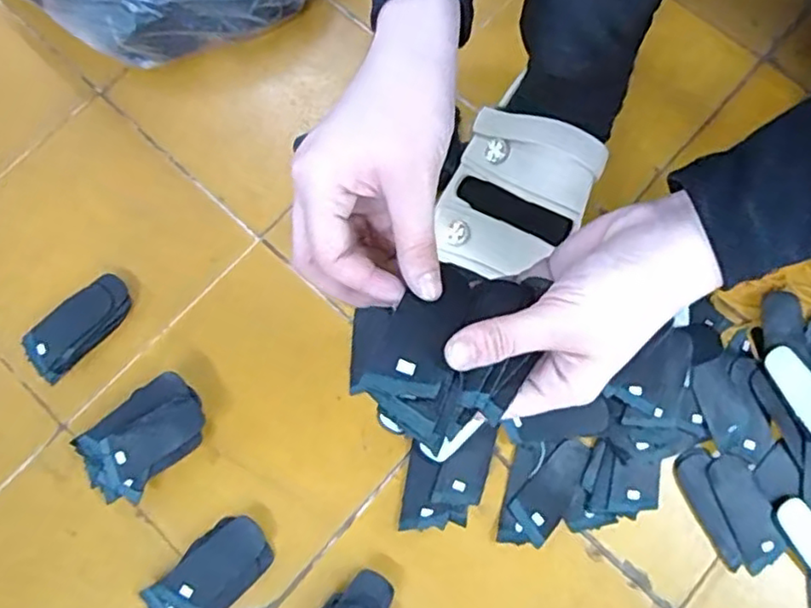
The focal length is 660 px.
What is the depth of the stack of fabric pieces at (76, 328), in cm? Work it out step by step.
Edges: (32, 365), (124, 282)
Real span ~ 9.5 cm
Span in pixels = sqrt((124 - 32)**2 + (365 - 282)**2) = 124 px
Distance from the camera = focal length * real span / span in pixels = 660 * 9.5 / 124 = 50.6 cm
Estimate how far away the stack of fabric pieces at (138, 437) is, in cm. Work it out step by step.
Edges: (91, 484), (199, 397)
Real span ~ 9.9 cm
Span in pixels = sqrt((199 - 91)**2 + (484 - 397)**2) = 139 px
Distance from the camera = focal length * real span / span in pixels = 660 * 9.9 / 139 = 47.0 cm
